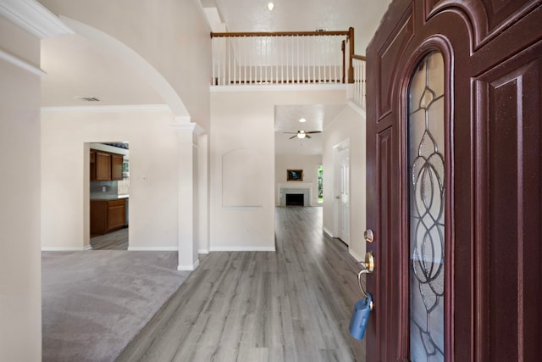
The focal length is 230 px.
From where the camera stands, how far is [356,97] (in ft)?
13.0

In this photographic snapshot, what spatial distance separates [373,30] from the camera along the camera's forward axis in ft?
17.5

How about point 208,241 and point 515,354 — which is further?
point 208,241

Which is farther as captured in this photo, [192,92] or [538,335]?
[192,92]

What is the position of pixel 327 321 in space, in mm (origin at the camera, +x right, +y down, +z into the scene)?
(527, 1315, 2195)

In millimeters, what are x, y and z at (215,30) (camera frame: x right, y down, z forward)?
(-1241, -3371, 5250)

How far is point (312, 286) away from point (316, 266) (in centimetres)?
70

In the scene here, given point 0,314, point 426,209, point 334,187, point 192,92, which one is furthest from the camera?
point 334,187

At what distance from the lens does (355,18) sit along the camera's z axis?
4.98 metres

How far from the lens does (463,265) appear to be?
0.59m

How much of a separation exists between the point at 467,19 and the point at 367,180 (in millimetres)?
742

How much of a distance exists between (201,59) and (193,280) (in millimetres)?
3477

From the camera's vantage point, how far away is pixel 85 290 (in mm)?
2875

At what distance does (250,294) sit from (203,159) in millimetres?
2520

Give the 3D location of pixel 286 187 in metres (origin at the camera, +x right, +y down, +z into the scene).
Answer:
(0.86, 0.37, 12.82)

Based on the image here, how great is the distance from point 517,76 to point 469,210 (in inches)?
11.7

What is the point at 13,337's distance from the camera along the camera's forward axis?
3.59 feet

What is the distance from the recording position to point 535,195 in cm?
43

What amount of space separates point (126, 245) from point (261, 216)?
2957 mm

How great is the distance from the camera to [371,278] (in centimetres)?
113

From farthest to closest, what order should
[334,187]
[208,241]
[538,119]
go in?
[334,187]
[208,241]
[538,119]

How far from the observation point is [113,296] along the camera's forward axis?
271 cm
